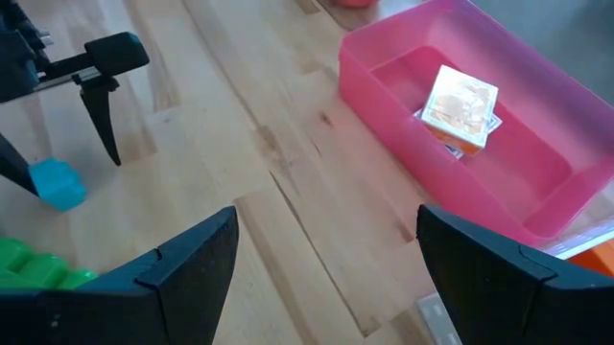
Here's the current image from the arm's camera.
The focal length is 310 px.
**Question:** One statement says the card pack is right of the image centre; another says it is left. Which should be rejected, the second or the first?
**Answer:** the second

**Question:** A gripper heading camera-right to come level with the card pack halts here. Which error is this, stopped short or overshot?
**Answer:** stopped short

